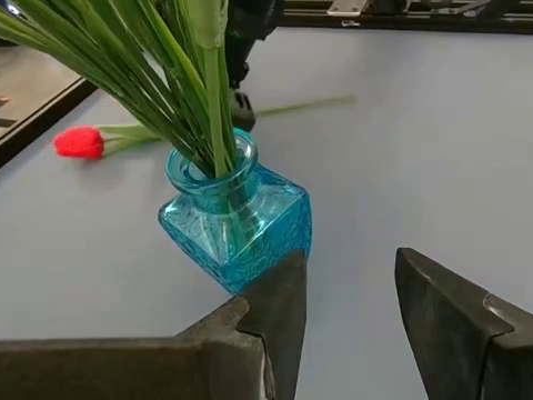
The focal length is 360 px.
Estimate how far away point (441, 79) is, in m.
0.424
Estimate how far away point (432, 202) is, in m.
0.307
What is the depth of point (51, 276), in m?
0.301
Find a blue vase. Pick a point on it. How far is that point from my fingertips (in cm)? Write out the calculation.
Where the fingertips would meet: pixel (351, 266), depth: about 11.0 cm
Blue vase: pixel (237, 220), depth: about 18.6 cm
Ahead = object depth - fingertip depth = 18.6 - 11.0 = 7.6 cm
Right of the fingertips: about -5.2 cm
Down from the fingertips: about -1.0 cm
Straight-line distance = sqrt(ahead^2 + right^2 + down^2) = sqrt(7.6^2 + (-5.2)^2 + (-1.0)^2) = 9.3 cm
